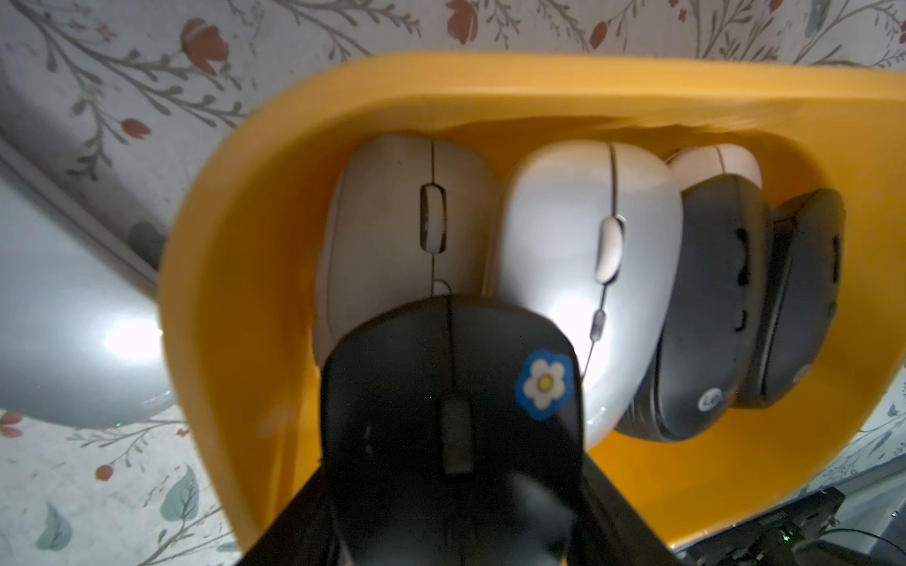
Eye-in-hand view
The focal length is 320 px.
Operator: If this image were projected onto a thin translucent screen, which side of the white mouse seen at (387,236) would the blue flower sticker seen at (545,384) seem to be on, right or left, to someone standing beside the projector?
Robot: right
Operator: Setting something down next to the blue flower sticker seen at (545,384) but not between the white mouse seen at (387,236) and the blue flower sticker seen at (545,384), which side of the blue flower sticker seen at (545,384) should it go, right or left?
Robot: right
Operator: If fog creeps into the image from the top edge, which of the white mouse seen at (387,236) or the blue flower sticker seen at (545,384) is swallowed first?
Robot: the white mouse
